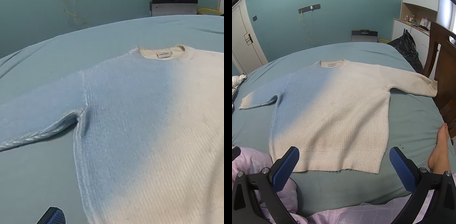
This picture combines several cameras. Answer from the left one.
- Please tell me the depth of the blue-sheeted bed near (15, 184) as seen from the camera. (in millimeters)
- 439 millimeters
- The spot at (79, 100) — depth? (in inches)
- 23.0 inches
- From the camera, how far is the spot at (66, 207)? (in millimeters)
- 384 millimeters
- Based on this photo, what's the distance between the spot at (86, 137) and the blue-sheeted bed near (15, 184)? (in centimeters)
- 21.5 centimeters
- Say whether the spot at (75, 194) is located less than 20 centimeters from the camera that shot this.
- no
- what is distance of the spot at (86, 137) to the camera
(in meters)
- 0.490 meters
